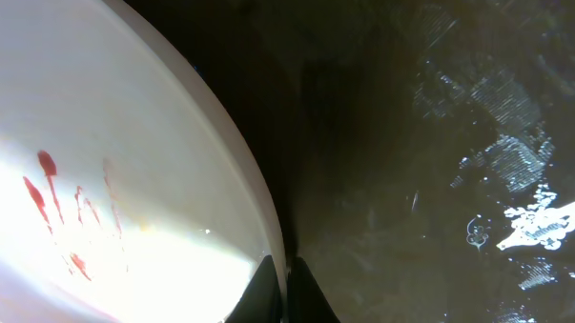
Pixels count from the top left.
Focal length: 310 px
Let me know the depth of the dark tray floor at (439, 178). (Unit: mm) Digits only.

81

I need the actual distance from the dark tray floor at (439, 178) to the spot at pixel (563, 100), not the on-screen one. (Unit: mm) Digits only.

30

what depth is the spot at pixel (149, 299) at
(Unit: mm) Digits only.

140

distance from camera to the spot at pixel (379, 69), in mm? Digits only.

72

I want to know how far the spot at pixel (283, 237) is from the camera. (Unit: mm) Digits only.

105

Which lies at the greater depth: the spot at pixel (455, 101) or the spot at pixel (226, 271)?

spot at pixel (226, 271)

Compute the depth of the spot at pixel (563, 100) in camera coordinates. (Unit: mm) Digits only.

65

